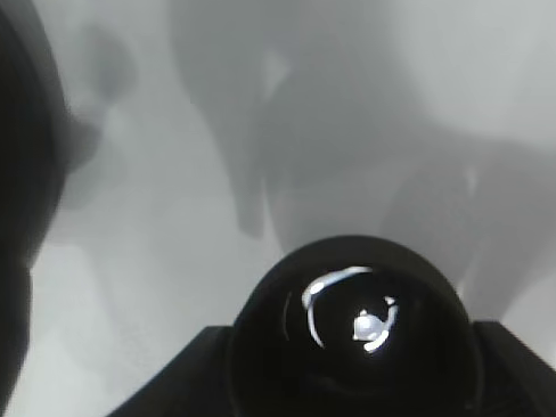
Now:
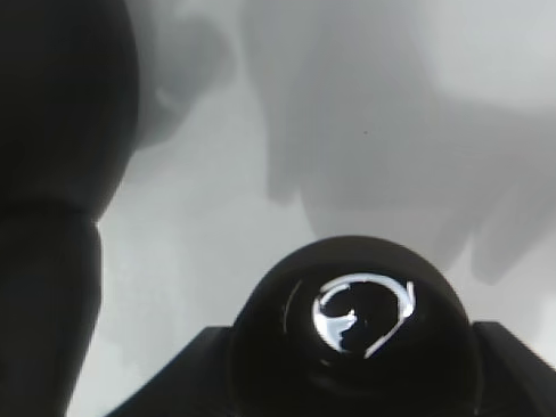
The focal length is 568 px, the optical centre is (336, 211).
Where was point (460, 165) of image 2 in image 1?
[383, 117]
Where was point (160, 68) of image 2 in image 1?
[69, 85]
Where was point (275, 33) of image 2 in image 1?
[169, 21]
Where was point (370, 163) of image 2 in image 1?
[293, 136]
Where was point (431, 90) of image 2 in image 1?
[335, 43]
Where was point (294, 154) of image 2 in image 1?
[217, 143]
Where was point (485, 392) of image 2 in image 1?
on the gripper
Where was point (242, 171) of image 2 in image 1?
[171, 172]
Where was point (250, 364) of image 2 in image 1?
on the gripper
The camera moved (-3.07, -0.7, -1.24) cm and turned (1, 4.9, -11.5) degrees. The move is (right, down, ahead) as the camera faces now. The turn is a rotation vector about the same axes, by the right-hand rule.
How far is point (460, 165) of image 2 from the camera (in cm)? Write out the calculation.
In image 1: (383, 117)
Lens distortion: small
With the camera's turn undone = (383, 117) rotated by (-1, -4.9, 11.5) degrees = (351, 134)
Parallax in x = 351 - 460 = -109 px
Pixels from centre = 351 - 336 = 15 px
Depth = (focal length * move right - pixels from centre * move ahead) / parallax = (568 * (-3.07) - 15 * (-1.24)) / (-109) = (-1743.76 - (-18.6)) / (-109) = -1725.16 / (-109) = 15.8 cm
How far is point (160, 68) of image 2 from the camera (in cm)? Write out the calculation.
In image 1: (69, 85)
Lens distortion: small
With the camera's turn undone = (69, 85) rotated by (-1, -4.9, 11.5) degrees = (40, 33)
Parallax in x = 40 - 160 = -120 px
Pixels from centre = 40 - 336 = -296 px
Depth = (focal length * move right - pixels from centre * move ahead) / parallax = (568 * (-3.07) - (-296) * (-1.24)) / (-120) = (-1743.76 - 367.04) / (-120) = -2110.8 / (-120) = 17.6 cm
